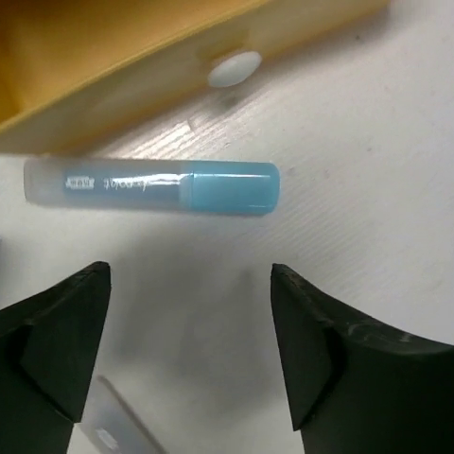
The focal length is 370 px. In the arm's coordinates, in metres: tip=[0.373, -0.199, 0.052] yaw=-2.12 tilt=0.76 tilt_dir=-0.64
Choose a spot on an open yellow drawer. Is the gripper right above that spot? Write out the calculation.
Open yellow drawer: pixel (96, 57)
Where the gripper would land: (185, 253)
Offset right in the picture ≈ -0.040 m
Offset up in the picture ≈ 0.095 m
Picture right, in the arm's axes = (cos(yaw), sin(yaw)) = (cos(-2.12), sin(-2.12)) = (-0.522, -0.853)
Picture up, in the arm's axes = (-sin(yaw), cos(yaw)) = (0.853, -0.522)
Move = offset right × picture right + offset up × picture up = -0.040 × (-0.522, -0.853) + 0.095 × (0.853, -0.522) = (0.102, -0.015) m
Target = tip + move = (0.373, -0.199) + (0.102, -0.015) = (0.475, -0.214) m
Length of the move = √(0.102² + (-0.015)²) = 0.103 m
Lined up (within 0.02 m)? 0.103 ≥ 0.02, so no
